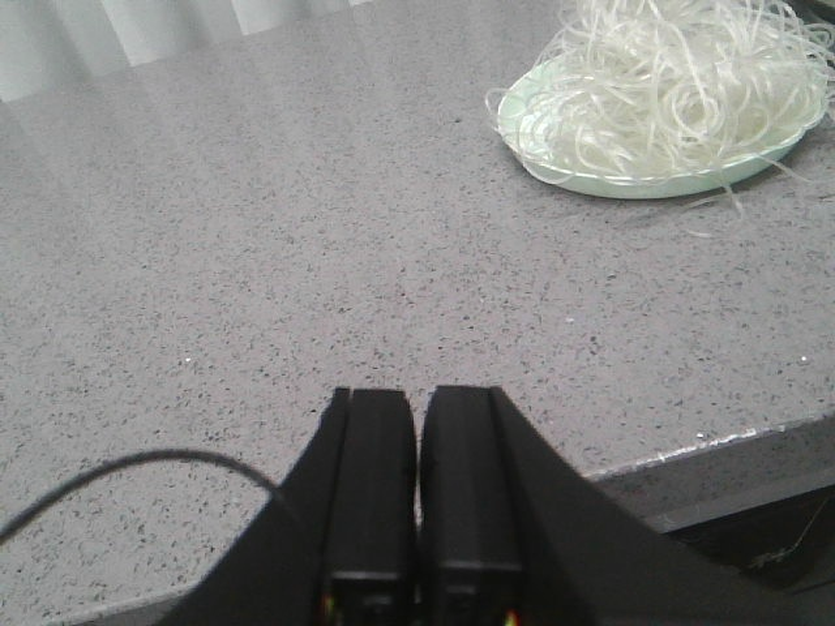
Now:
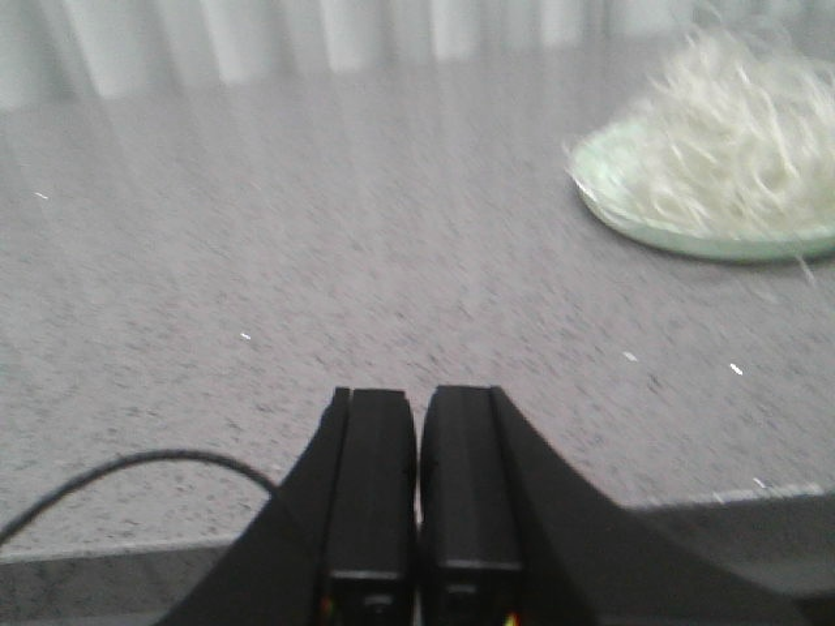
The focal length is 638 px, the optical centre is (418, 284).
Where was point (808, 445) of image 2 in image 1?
[744, 389]
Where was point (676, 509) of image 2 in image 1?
[624, 476]
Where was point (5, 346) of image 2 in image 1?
out of view
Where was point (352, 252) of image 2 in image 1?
[287, 245]
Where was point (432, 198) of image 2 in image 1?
[362, 172]
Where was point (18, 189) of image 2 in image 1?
out of view
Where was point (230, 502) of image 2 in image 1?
[194, 542]
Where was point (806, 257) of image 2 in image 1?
[733, 185]
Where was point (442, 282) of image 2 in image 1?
[381, 266]
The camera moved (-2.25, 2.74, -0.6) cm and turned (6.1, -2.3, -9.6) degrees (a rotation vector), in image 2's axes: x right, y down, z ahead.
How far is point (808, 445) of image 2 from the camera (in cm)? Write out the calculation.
Same point in image 1: (744, 389)
Lens distortion: small
With the camera's turn undone = (744, 389) rotated by (-6.1, 2.3, 9.6) degrees = (758, 522)
Shift in y = 522 − 445 = 77 px
Pixels from centre = 522 − 284 = 238 px
Depth = (focal length × move down − pixels from centre × move ahead) ÷ shift = (638 × 2.74 − 238 × (-0.6)) ÷ 77 = (1748.12 − (-142.8)) ÷ 77 = 1890.92 ÷ 77 = 24.6 cm
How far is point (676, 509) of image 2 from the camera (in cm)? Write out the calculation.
Same point in image 1: (624, 476)
Lens distortion: small
With the camera's turn undone = (624, 476) rotated by (-6.1, 2.3, 9.6) degrees = (619, 592)
Shift in y = 592 − 509 = 83 px
Pixels from centre = 592 − 284 = 308 px
Depth = (focal length × move down − pixels from centre × move ahead) ÷ shift = (638 × 2.74 − 308 × (-0.6)) ÷ 83 = (1748.12 − (-184.8)) ÷ 83 = 1932.92 ÷ 83 = 23.3 cm
